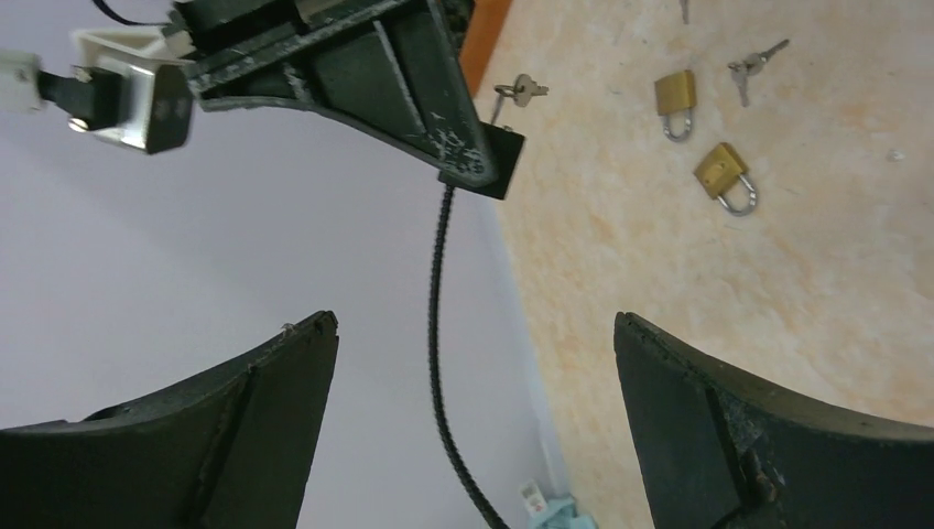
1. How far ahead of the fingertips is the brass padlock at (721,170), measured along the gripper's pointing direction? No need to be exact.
Around 22 centimetres forward.
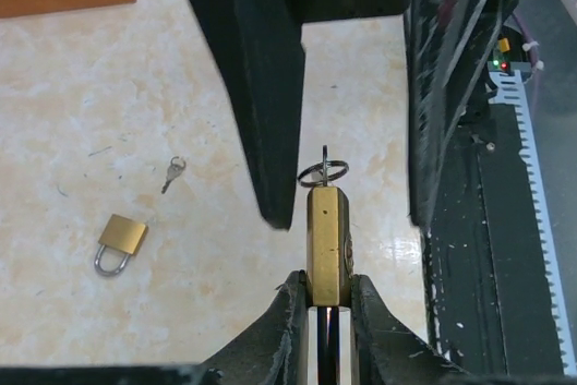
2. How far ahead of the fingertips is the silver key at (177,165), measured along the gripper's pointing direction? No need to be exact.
Around 28 centimetres forward.
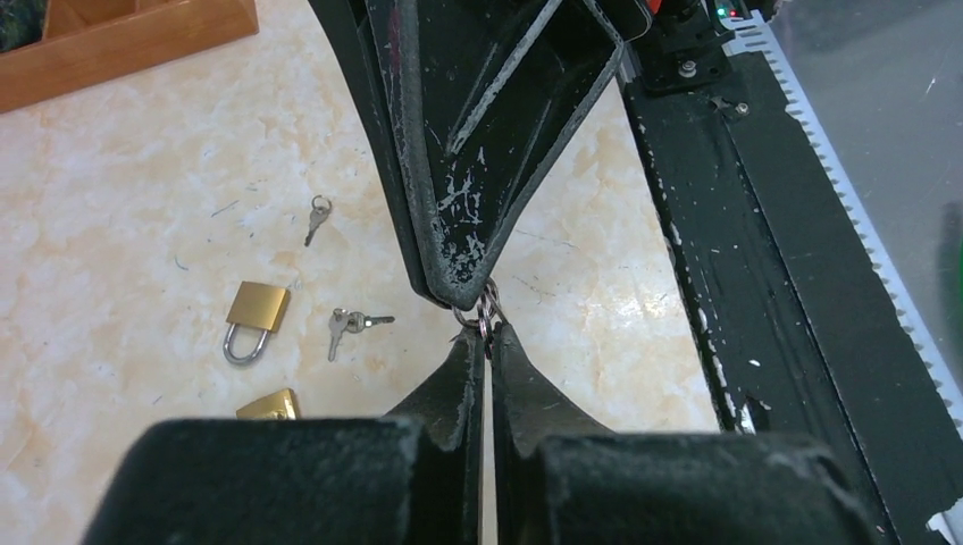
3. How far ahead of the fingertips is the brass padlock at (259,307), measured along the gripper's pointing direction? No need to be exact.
Around 12 centimetres forward.
